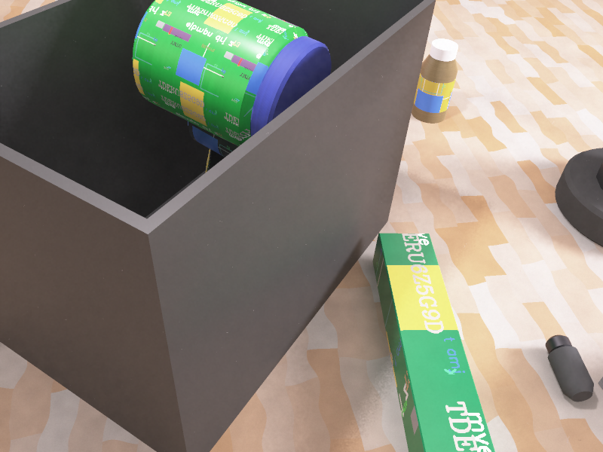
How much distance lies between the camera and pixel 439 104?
0.682 metres

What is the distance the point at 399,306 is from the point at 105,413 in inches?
8.95

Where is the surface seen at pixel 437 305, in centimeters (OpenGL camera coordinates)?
(10.5, -6.2, -44.1)

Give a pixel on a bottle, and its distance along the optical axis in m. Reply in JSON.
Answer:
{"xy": [436, 82], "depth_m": 0.663}

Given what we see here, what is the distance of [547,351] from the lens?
18.14 inches

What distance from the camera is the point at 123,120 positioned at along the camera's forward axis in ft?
1.527

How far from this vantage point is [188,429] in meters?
0.337

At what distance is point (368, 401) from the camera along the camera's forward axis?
16.50 inches

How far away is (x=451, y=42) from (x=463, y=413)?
0.444 metres

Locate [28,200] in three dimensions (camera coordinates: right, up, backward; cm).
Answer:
(-12.6, 1.2, -26.4)

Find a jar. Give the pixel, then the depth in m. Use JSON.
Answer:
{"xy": [224, 64], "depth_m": 0.348}

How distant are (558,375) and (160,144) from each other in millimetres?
384

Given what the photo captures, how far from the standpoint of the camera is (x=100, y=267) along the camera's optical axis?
0.861ft

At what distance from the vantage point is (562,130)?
70.5 cm

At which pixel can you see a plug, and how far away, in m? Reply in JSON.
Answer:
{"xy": [569, 368], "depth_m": 0.425}

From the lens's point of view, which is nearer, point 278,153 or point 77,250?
point 77,250

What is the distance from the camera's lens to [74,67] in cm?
40.2

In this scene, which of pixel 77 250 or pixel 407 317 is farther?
pixel 407 317

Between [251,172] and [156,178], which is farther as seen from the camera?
[156,178]

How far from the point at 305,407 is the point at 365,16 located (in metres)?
0.300
